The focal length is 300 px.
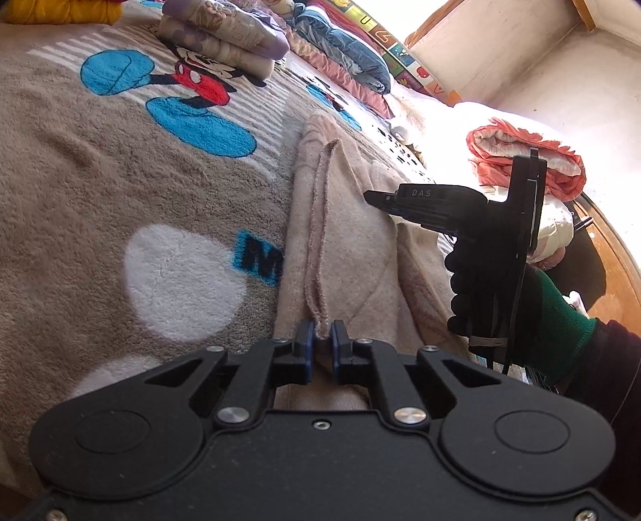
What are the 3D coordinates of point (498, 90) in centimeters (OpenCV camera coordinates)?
(125.4, -119.2, 160.6)

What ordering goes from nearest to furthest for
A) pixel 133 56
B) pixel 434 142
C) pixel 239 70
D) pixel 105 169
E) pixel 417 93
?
1. pixel 105 169
2. pixel 133 56
3. pixel 239 70
4. pixel 434 142
5. pixel 417 93

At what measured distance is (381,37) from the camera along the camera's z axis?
1.344 metres

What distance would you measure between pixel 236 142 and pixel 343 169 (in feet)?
0.352

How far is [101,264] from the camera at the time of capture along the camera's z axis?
4.32 inches

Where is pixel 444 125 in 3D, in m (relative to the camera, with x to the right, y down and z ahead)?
(0.572, -0.621, 1.220)

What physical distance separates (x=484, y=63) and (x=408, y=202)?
2007mm

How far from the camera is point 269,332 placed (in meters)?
0.157

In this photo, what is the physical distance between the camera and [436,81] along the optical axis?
60.91 inches

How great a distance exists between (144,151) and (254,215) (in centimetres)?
9.2

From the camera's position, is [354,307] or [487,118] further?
[487,118]

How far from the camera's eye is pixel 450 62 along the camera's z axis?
4.851 ft

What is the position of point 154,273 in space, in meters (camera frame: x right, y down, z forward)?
(-0.081, 0.007, 0.129)

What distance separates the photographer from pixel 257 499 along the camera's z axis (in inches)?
1.48

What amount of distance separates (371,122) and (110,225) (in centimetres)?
94.0

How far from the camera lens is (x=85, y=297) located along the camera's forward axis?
0.317 ft

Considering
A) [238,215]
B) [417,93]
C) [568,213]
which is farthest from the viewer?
[417,93]

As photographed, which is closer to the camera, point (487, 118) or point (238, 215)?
point (238, 215)

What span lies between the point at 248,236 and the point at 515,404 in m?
0.173

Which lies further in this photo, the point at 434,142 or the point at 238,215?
the point at 434,142

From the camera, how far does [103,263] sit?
11.0 centimetres

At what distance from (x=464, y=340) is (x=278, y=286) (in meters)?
0.185

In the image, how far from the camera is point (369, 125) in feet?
2.748
